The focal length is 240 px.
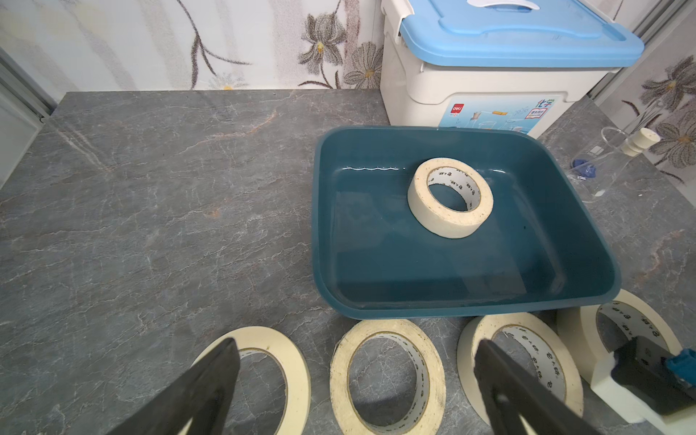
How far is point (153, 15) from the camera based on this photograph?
1.255ft

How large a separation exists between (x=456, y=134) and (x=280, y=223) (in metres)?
0.289

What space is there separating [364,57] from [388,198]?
295 mm

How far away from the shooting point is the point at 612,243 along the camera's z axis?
380mm

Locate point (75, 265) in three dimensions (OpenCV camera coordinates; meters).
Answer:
(-0.334, 0.058, 0.290)

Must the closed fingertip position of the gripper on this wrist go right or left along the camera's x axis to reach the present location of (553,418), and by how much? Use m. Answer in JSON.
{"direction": "right", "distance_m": 0.047}

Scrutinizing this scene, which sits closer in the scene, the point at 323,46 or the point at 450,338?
the point at 450,338

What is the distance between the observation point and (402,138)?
0.364 m

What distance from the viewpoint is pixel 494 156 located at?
1.341 feet

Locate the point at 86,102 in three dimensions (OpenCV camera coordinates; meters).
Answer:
(-0.469, -0.185, 0.424)

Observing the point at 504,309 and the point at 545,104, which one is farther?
the point at 545,104

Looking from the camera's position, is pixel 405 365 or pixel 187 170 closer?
pixel 405 365

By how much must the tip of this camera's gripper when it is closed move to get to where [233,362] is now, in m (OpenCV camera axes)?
(-0.048, 0.004, 0.001)

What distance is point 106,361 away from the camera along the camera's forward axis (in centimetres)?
24.8

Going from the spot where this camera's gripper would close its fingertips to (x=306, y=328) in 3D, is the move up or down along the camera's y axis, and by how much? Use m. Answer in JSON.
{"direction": "down", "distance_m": 0.073}

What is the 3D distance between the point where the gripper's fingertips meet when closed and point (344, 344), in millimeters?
165

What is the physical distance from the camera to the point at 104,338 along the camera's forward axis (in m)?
0.258

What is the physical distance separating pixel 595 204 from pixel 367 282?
425 mm

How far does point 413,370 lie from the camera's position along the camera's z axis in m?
0.269

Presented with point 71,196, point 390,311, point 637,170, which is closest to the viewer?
point 390,311

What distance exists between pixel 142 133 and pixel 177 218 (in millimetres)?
182

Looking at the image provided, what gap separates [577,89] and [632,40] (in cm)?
7.0

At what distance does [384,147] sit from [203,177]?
0.280m

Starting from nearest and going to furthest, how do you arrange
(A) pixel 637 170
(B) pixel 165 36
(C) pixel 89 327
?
(C) pixel 89 327
(B) pixel 165 36
(A) pixel 637 170

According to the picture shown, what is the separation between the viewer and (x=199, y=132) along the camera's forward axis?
41.6 centimetres

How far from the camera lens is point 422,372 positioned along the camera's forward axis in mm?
250

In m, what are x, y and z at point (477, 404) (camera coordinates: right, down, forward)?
(0.128, 0.183, 0.249)
